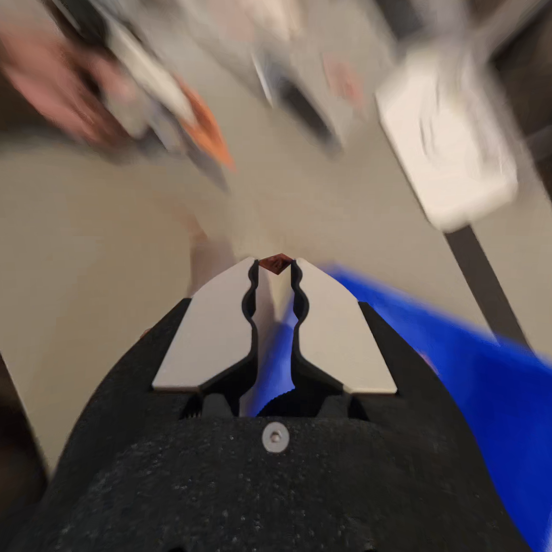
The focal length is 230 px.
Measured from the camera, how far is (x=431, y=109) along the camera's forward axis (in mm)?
347

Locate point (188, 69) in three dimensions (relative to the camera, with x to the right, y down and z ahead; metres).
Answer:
(-0.118, -0.279, 0.313)

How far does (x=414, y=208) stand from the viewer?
1.101ft

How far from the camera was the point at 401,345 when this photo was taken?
77 millimetres

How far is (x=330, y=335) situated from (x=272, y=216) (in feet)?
0.828

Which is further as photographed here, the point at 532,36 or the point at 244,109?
the point at 532,36

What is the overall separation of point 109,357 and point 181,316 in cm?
25.7

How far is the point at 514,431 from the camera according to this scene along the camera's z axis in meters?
0.268

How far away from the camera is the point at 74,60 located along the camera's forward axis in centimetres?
20.1

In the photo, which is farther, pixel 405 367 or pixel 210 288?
pixel 210 288

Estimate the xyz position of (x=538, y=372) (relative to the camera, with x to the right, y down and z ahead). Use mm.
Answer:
(269, 98, 237)

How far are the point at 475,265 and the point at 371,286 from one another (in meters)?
0.243

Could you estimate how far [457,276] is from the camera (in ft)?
1.093

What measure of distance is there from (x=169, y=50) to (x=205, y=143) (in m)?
0.223

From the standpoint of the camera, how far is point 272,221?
31.0cm

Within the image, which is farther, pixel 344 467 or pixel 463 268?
pixel 463 268

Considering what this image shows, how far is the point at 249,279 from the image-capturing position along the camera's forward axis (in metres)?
0.107

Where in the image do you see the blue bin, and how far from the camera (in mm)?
[463, 358], 319 mm
